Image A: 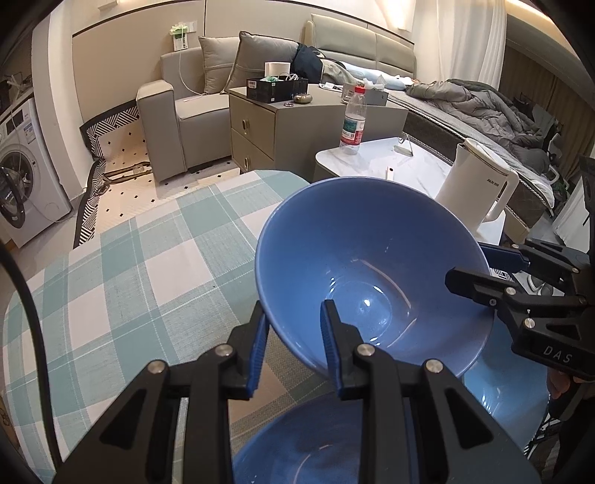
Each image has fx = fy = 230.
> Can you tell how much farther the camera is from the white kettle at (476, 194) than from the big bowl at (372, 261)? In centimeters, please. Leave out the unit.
17.3
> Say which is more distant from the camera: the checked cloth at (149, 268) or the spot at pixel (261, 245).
checked cloth at (149, 268)
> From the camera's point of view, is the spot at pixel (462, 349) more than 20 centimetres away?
No.
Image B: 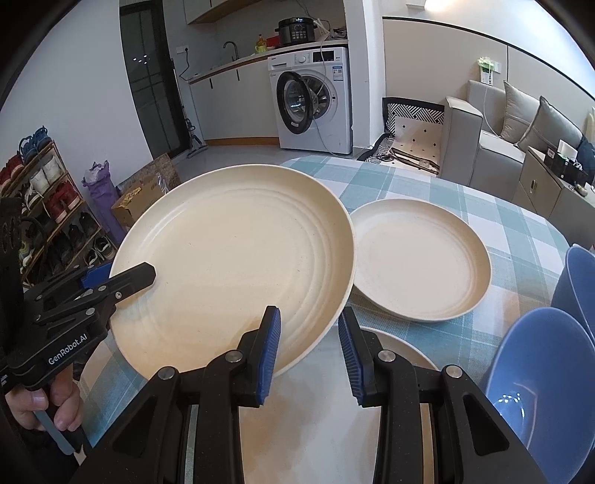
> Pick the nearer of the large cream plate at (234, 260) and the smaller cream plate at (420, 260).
large cream plate
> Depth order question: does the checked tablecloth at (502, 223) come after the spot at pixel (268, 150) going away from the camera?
No.
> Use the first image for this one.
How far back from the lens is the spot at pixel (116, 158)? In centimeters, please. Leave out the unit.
129.6
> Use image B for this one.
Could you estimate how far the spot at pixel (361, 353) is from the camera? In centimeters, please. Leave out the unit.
8.0
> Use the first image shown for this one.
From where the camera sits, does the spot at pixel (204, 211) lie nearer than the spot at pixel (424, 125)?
Yes.
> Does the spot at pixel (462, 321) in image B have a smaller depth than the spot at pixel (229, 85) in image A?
Yes.
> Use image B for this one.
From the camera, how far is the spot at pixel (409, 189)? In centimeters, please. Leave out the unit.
37.2
